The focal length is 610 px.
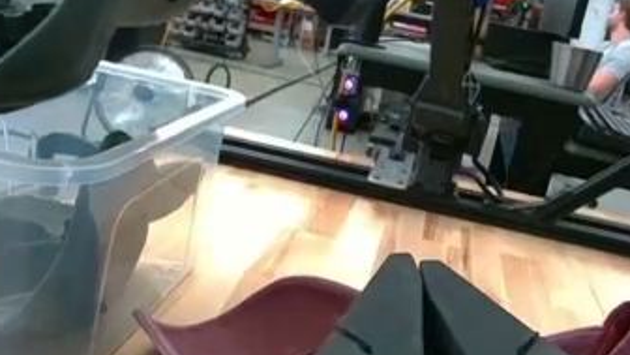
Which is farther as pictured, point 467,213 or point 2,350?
point 467,213

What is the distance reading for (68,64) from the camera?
294 millimetres

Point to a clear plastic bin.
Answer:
(8, 239)

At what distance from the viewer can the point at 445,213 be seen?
743 mm

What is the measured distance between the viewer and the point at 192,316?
18.00 inches

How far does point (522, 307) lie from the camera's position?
55.0 cm

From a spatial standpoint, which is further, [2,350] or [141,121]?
[141,121]

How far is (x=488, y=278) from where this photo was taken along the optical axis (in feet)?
1.942

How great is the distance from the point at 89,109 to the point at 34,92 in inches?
9.89

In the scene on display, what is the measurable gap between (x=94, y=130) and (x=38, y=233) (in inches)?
9.68

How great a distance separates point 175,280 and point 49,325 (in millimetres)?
159

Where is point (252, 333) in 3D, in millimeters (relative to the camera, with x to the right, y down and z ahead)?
(-40, 103, 406)

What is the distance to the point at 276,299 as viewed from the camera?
0.426 meters

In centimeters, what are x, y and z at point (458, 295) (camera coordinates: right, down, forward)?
(2.1, 1.7, 8.6)

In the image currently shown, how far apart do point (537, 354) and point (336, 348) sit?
0.077ft

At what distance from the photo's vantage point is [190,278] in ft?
1.665

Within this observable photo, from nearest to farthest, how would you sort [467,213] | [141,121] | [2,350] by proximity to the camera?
[2,350] → [141,121] → [467,213]

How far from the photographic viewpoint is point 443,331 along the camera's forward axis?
80 millimetres
